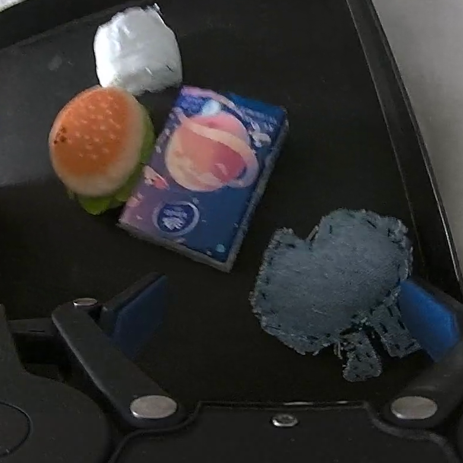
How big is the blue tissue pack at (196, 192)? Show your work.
Physical size ≈ 7.0 cm
Edge pixels: (173, 249), (237, 94)
Size in the image = √((237 - 173)² + (249 - 94)²) = 168 px
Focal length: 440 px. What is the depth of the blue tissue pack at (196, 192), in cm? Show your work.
Distance from the camera = focal length · physical size / size in the image = 440 · 7.0 / 168 = 18.3 cm
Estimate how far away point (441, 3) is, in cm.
22.5
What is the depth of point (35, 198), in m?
0.204
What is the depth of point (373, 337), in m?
0.151
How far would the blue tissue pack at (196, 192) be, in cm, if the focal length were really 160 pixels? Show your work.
Distance from the camera = focal length · physical size / size in the image = 160 · 7.0 / 168 = 6.7 cm
